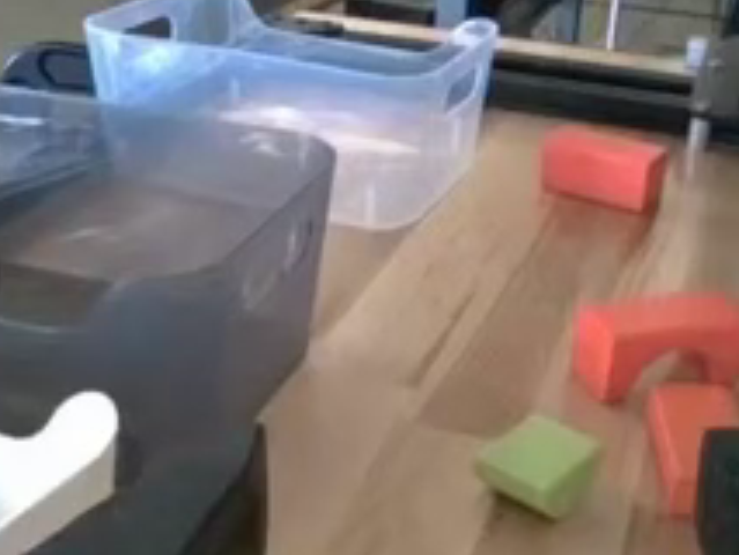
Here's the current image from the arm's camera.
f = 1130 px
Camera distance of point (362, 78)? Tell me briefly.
560 mm.
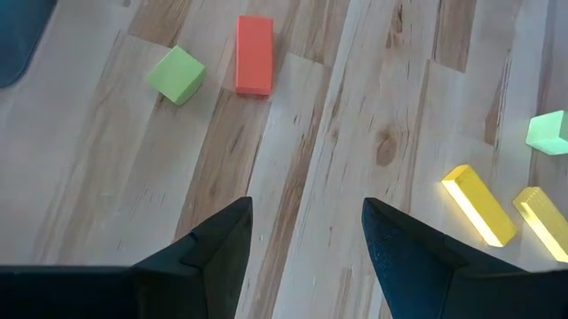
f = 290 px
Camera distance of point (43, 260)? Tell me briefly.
198 mm.
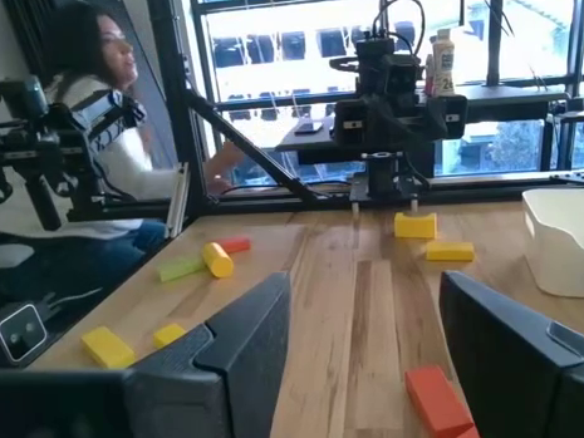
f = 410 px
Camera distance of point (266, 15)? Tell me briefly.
3468 mm.
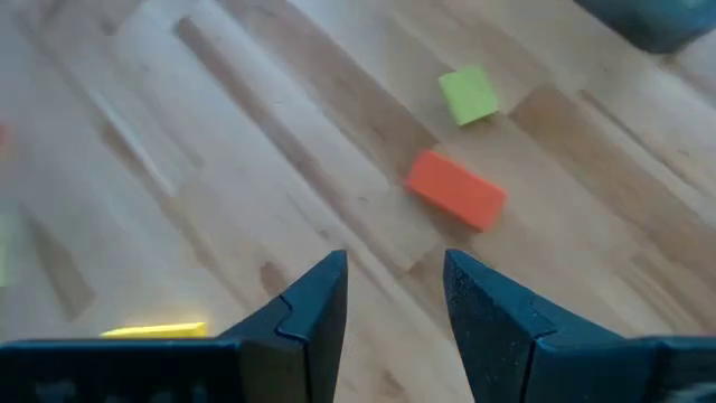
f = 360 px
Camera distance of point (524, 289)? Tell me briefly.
79 mm.
